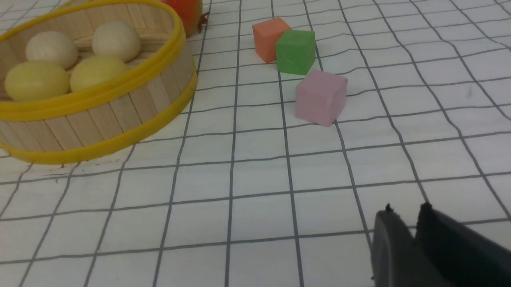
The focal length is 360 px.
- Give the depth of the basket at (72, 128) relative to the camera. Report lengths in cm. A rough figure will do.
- 31 centimetres
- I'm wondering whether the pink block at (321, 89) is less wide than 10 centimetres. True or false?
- true
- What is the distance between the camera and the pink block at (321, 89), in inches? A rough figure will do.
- 12 inches
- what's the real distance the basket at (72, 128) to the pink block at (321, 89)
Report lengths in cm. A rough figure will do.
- 22 centimetres
